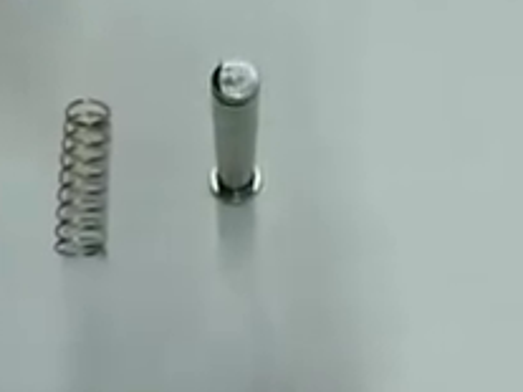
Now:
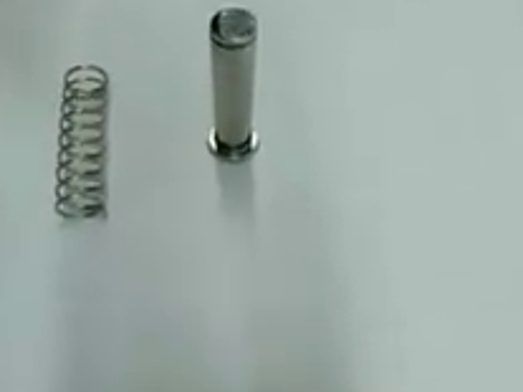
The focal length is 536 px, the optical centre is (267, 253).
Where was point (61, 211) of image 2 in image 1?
[61, 250]
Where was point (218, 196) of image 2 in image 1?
[218, 238]
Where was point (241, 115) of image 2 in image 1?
[243, 160]
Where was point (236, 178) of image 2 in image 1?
[237, 220]
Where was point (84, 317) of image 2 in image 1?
[84, 357]
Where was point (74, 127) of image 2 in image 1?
[76, 163]
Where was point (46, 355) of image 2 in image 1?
out of view
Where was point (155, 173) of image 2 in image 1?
[156, 211]
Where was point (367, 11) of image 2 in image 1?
[376, 40]
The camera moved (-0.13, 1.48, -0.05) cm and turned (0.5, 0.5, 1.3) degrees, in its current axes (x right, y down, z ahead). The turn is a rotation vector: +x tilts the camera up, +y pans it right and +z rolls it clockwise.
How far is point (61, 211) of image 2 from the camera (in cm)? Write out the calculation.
Same point in image 1: (61, 250)
Lens distortion: too large to triangulate
Depth ≈ 16.3 cm
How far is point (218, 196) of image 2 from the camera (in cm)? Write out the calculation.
Same point in image 1: (218, 238)
Lens distortion: small
Corrected for the turn = (218, 238) rotated by (-0.5, -0.5, -1.3) degrees = (213, 244)
Parallax in y = 244 − 196 = 48 px
Pixels from centre = 244 − 253 = -9 px
Depth = (focal length × move down − pixels from centre × move ahead) / parallax = (536 × 1.48 − (-9) × (-0.05)) / 48 = (793.28 − 0.45) / 48 = 792.83 / 48 = 16.5 cm
